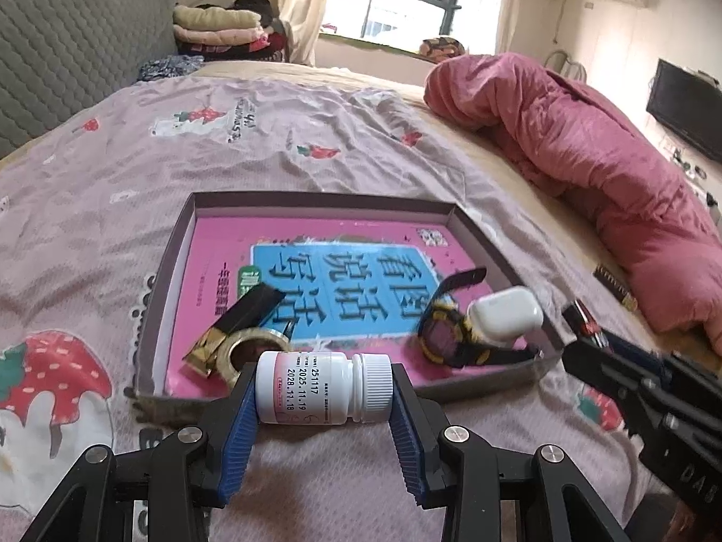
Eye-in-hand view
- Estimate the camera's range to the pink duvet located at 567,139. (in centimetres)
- ~52.5 centimetres.
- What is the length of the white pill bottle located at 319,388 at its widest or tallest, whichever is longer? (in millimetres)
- ~44 millimetres.
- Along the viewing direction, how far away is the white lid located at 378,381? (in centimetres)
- ~10.2 centimetres.
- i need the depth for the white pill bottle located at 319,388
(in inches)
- ~3.9 inches.
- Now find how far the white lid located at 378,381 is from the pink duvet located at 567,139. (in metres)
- ~0.754 metres.
